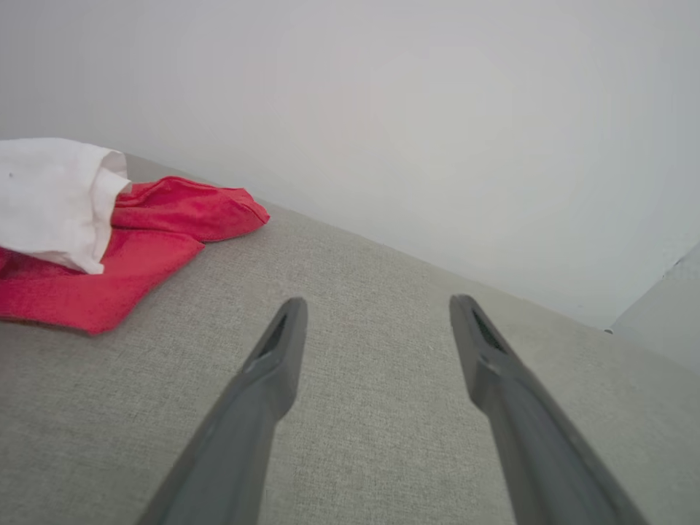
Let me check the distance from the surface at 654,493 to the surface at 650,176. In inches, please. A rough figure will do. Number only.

18

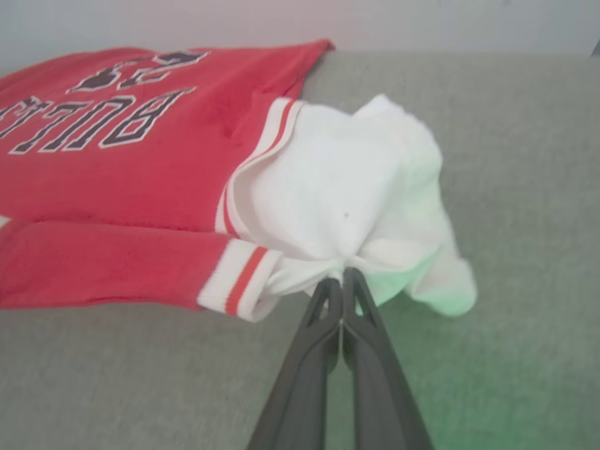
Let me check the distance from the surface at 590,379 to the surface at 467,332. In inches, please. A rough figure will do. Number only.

2

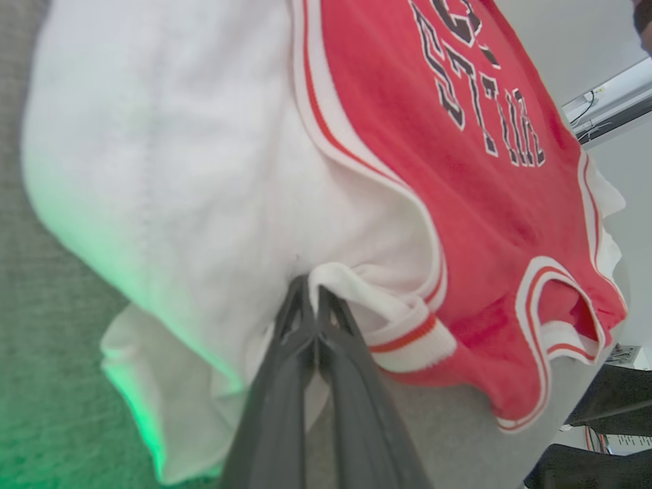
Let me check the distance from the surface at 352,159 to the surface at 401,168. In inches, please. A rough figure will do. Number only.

1

